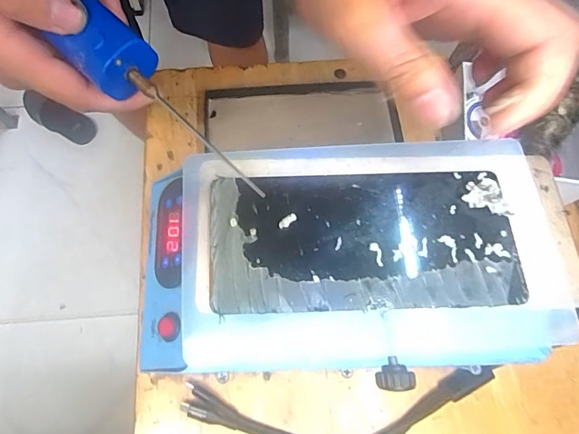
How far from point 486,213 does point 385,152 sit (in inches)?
2.29

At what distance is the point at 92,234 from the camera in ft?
3.444

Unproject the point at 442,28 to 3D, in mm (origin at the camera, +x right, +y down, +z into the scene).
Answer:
(65, -81, 182)

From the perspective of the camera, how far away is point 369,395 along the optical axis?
328 mm

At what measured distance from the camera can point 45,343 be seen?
94.0 centimetres

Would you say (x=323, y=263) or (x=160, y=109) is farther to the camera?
(x=160, y=109)

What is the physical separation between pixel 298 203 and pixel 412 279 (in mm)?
66

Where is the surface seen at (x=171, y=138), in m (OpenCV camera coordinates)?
(-0.109, -0.073, 0.378)

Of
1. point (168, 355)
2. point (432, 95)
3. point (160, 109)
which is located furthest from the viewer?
point (160, 109)

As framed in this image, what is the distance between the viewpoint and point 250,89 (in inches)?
15.67

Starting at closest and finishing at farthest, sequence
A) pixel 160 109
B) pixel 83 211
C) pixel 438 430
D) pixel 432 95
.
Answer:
1. pixel 432 95
2. pixel 438 430
3. pixel 160 109
4. pixel 83 211

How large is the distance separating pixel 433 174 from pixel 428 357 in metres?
0.093

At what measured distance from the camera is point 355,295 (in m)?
0.212

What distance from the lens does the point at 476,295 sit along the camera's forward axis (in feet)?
0.712

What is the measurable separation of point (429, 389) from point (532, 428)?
7.2 centimetres

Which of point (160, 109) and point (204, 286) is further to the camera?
point (160, 109)

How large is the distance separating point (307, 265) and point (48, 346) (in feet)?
3.096

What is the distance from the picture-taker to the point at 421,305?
0.701 feet

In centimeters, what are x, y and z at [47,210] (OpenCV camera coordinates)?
(-62.3, -1.9, 105.3)

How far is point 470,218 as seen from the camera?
0.228 meters

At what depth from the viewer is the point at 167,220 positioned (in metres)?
0.298

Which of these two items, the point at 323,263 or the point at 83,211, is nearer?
the point at 323,263

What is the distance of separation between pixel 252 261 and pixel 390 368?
3.33 inches
